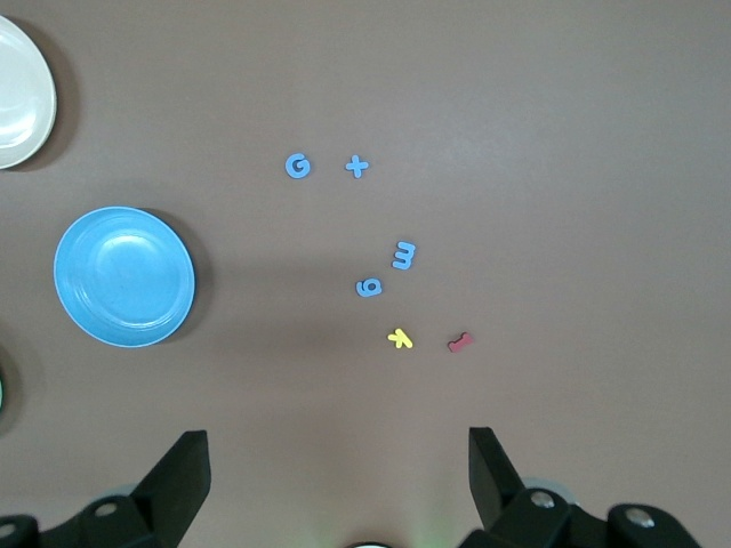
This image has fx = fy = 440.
Estimate how far from the lens pixel x=287, y=219 is.
60.9 cm.

Estimate how far from the lens pixel x=351, y=407 is.
65.5 cm.

Estimate how far from the lens pixel x=511, y=332 is.
62.7 cm.

Estimate how far from the lens pixel x=401, y=22 is.
56.0 cm.

Estimate how far from the lens pixel x=387, y=303 is.
62.5 cm.

